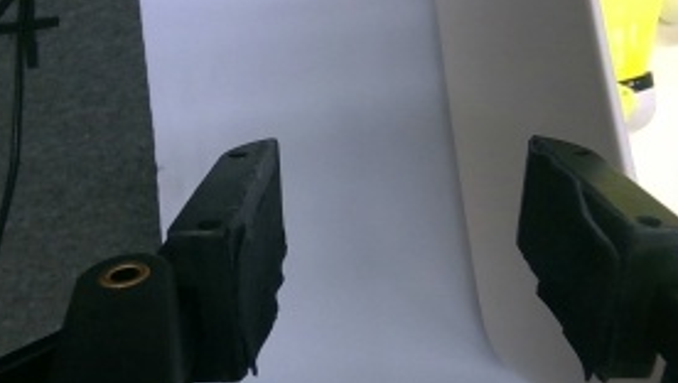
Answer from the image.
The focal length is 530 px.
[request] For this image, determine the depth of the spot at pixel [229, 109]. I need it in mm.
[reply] 246
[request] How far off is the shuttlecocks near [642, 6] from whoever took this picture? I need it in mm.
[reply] 210
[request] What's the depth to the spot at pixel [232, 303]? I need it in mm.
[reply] 80
